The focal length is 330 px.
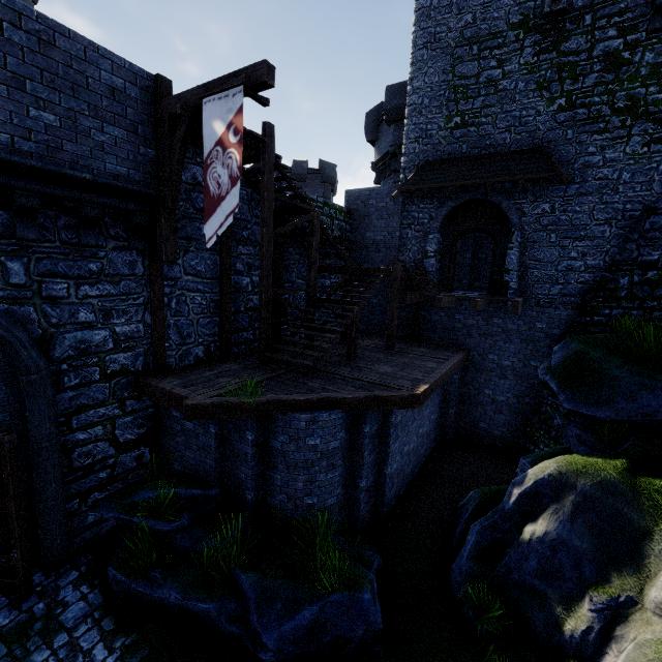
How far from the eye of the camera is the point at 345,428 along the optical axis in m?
8.09

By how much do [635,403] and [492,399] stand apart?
21.3ft

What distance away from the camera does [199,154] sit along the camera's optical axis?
9.01 meters

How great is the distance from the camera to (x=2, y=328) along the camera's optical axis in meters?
6.00

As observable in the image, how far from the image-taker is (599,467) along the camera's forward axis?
6680mm

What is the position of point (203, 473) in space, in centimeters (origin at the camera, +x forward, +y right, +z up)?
(822, -317, -353)

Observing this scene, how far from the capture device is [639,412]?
291 inches

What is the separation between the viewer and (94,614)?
20.7 ft

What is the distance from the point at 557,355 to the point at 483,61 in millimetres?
11532

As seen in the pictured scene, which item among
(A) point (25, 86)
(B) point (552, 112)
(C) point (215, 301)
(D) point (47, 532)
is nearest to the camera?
(A) point (25, 86)

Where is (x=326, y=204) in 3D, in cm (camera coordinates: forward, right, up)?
(1434, -20, 549)

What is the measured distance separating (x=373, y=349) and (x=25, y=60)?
11.5m

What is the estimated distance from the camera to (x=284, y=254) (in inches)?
492

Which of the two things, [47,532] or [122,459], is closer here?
[47,532]

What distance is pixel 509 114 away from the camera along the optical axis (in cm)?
1251

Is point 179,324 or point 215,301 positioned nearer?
point 179,324

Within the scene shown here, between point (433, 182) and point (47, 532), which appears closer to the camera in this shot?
point (47, 532)

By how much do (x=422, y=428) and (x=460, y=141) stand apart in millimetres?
11529

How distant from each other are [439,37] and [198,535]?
19.0 meters

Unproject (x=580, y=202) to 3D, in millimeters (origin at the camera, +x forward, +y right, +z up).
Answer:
(11680, 8815, 4544)

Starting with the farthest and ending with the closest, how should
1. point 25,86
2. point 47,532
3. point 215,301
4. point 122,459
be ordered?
point 215,301 → point 122,459 → point 47,532 → point 25,86

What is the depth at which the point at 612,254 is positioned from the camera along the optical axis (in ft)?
37.3

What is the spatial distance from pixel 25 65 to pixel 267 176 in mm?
4723
